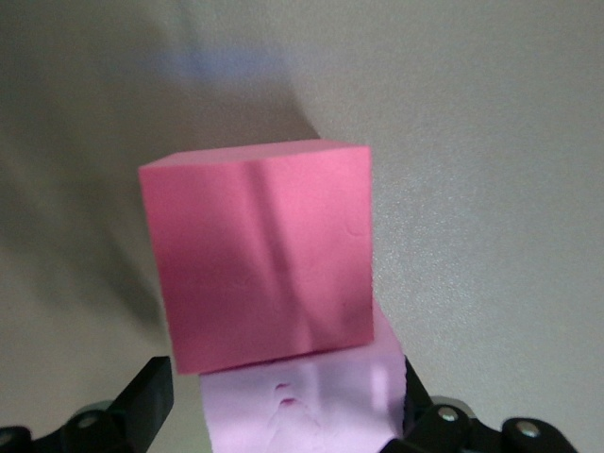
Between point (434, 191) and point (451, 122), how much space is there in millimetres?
31

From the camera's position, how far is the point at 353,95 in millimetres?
154

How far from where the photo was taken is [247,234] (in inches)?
3.99

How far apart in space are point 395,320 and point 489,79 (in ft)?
0.391

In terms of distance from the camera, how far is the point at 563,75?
154 millimetres

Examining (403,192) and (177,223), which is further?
(403,192)

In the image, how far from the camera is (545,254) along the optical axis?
178 millimetres

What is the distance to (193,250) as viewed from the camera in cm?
10.0

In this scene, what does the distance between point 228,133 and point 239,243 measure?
0.073m

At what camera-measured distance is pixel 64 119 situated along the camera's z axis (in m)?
0.154

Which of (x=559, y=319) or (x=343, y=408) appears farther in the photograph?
(x=559, y=319)

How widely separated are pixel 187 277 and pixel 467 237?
0.133m

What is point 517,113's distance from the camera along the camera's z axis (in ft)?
0.519

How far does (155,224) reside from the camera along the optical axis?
97 mm

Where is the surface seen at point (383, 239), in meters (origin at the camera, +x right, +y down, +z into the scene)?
(0.038, 0.005, 0.173)

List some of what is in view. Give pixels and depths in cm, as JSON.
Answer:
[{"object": "pink block", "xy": [302, 411], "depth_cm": 11.7}]

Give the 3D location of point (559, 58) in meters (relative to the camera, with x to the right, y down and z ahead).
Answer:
(0.107, -0.071, 0.152)

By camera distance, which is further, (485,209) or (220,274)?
(485,209)
